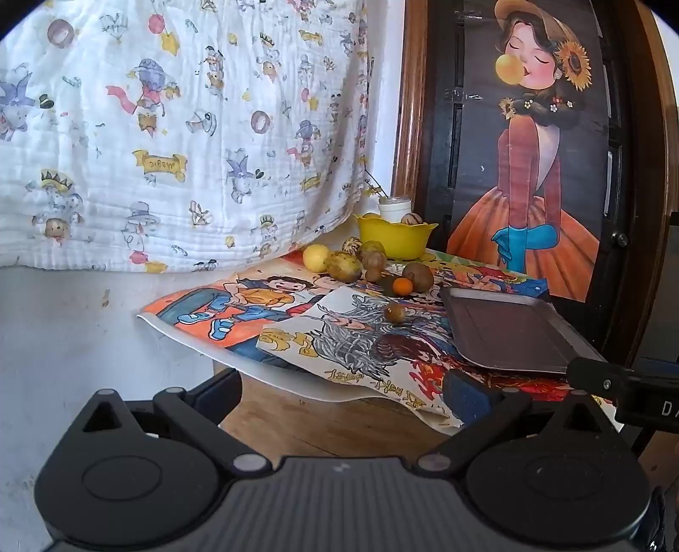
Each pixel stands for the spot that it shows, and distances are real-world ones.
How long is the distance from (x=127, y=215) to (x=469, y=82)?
3.724 ft

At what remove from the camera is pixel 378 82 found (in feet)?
2.583

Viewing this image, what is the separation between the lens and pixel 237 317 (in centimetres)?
33.1

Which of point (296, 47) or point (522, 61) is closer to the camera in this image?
point (296, 47)

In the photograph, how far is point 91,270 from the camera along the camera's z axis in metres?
0.234

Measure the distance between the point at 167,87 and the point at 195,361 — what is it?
350 mm

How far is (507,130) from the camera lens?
0.879m

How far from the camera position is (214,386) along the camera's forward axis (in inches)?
4.29

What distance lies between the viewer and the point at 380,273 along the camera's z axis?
0.552 metres

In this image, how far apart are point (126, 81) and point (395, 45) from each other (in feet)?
2.868

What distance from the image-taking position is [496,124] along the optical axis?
886mm

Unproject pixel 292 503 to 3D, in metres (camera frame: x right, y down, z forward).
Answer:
(-0.009, 0.038, 0.047)

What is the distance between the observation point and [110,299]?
0.897 ft

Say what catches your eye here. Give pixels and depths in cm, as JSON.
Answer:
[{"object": "greenish fruit", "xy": [343, 266], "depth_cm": 51.5}, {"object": "yellow lemon", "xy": [316, 258], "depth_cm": 55.8}, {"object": "cartoon-print cloth", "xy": [169, 127], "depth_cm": 26.4}, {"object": "yellow bowl", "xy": [397, 237], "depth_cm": 70.8}, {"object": "empty metal tray", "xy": [509, 331], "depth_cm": 38.6}, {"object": "small orange", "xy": [402, 286], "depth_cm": 49.3}]

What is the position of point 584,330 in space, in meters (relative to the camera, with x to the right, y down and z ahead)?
(0.924, 0.138, 0.940)

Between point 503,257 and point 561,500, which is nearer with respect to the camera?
point 561,500

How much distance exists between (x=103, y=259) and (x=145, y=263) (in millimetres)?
54
